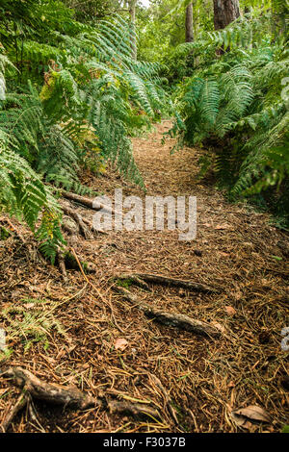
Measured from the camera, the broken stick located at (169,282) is 1.29 m away.
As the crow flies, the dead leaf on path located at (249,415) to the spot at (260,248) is 0.86 m.
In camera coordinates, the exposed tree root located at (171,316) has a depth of 1.11 m.
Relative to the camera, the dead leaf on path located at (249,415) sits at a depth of 0.84 m.
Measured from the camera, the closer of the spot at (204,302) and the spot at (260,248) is the spot at (204,302).
